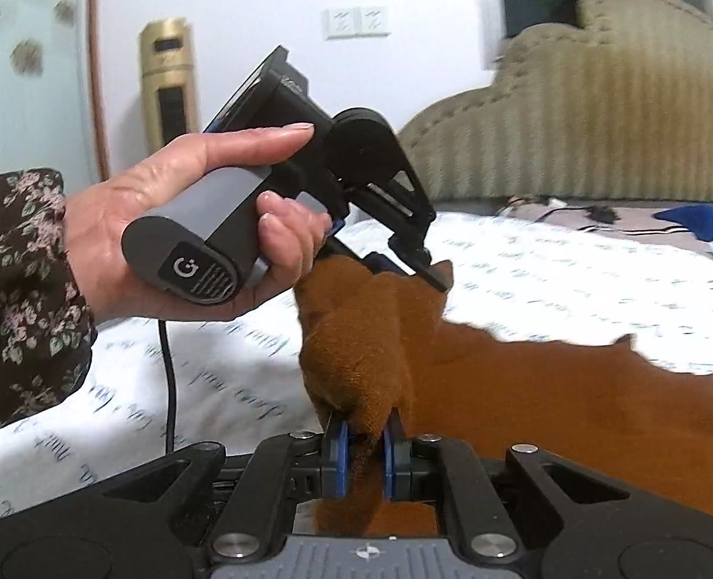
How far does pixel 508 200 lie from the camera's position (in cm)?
123.9

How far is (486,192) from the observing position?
4.045 feet

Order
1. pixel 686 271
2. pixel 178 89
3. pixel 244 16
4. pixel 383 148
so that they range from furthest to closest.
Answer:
pixel 244 16 > pixel 178 89 > pixel 686 271 > pixel 383 148

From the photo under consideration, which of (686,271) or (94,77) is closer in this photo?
(686,271)

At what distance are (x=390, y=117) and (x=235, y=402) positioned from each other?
102.3 centimetres

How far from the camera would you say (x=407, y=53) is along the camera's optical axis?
3.668 ft

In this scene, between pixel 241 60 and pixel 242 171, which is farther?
pixel 241 60

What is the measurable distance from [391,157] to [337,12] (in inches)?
41.67

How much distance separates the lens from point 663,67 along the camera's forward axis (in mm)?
1137

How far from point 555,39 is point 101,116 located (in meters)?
1.350

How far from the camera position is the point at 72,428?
30.7 cm

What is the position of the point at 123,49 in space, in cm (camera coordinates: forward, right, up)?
(101.6, -67.2, 70.1)

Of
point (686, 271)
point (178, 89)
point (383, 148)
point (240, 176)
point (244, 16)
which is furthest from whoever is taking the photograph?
point (244, 16)

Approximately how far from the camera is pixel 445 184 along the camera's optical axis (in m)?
1.209

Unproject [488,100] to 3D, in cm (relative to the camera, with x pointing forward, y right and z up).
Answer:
(114.5, 36.9, 54.4)

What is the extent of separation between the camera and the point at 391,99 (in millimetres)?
1158

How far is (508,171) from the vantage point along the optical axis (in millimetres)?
1221

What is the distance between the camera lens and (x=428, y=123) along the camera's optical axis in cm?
115.1

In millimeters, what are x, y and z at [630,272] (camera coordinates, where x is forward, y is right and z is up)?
(552, 392, 31)

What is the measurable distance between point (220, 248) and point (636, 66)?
1.569 m

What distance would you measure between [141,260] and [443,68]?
1.208 m

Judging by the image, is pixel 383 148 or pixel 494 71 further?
pixel 494 71

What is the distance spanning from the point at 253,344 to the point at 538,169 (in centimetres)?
111.9
